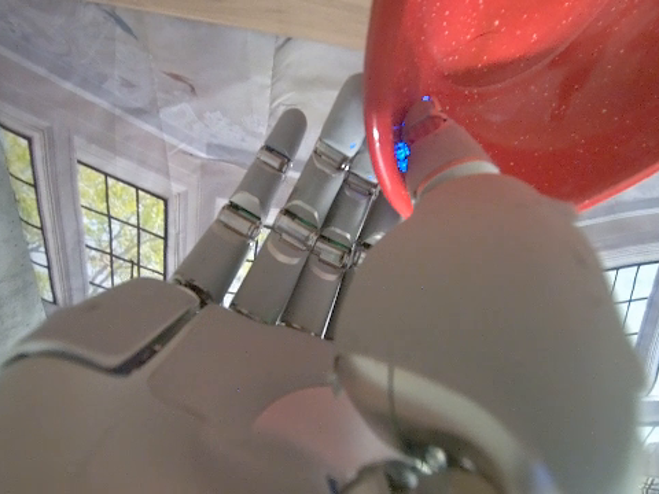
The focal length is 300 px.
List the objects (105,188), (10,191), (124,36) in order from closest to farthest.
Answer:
(124,36)
(105,188)
(10,191)

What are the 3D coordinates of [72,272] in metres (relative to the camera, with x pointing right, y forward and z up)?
(-0.522, 0.585, -0.048)

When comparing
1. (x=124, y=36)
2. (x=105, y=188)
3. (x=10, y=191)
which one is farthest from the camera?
(x=10, y=191)

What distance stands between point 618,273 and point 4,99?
1198 mm

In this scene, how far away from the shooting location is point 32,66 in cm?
48.7

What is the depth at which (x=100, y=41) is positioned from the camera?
1.573 feet

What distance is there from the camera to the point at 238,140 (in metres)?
0.528

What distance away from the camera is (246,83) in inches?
20.15

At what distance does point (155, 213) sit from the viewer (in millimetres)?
550

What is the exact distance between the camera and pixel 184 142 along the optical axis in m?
0.519

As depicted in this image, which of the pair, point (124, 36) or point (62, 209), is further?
point (62, 209)

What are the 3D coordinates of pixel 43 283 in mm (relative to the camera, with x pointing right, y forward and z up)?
(-594, 595, -70)

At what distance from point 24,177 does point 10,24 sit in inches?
8.98

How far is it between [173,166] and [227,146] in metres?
0.102

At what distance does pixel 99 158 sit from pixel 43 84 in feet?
0.441

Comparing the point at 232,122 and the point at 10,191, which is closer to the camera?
the point at 232,122

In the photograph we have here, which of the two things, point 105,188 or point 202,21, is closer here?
point 202,21

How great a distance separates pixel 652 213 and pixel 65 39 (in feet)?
3.602

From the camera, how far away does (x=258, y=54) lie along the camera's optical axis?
506 millimetres

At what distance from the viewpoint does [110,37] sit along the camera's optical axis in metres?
0.479

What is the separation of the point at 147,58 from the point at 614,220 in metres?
0.898

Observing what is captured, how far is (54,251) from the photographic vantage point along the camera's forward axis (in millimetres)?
573

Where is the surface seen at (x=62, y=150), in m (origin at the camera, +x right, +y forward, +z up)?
(-0.474, 0.518, 0.158)
